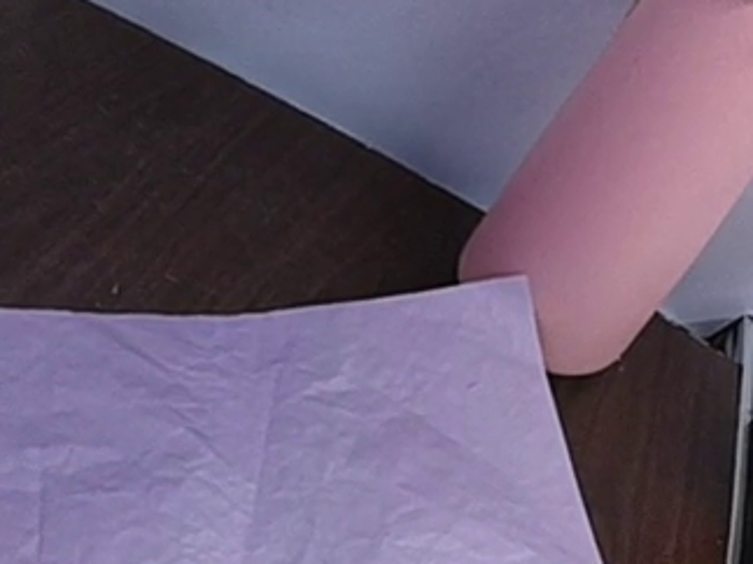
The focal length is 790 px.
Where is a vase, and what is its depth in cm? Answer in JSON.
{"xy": [651, 152], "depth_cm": 36.7}
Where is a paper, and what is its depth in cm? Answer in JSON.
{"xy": [185, 548], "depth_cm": 32.1}
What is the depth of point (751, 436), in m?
0.53
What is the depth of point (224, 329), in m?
0.40
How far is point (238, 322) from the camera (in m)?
0.41
